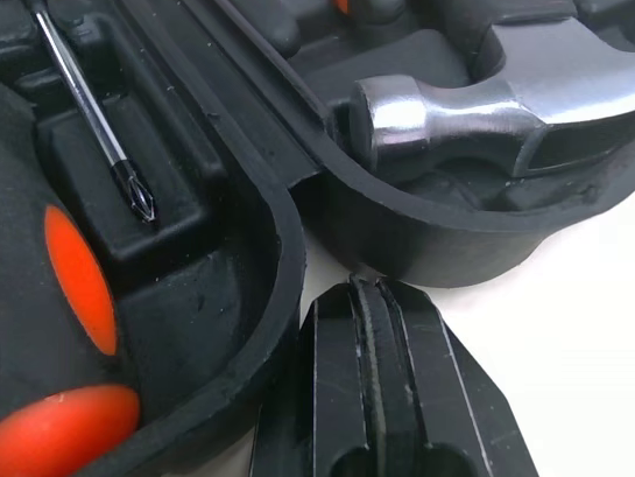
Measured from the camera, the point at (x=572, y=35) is 3.8 in away.
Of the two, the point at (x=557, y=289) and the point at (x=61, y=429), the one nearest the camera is the point at (x=61, y=429).
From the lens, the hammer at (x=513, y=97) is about 3.4 in away.
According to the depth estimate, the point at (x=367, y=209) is 3.3 in from the camera.
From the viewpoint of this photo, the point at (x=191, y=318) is 3.7 in away.
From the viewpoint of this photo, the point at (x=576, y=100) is 3.4 in away.
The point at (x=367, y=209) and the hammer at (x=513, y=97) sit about 1.4 in from each other.
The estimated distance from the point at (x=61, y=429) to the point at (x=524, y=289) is 3.6 in.
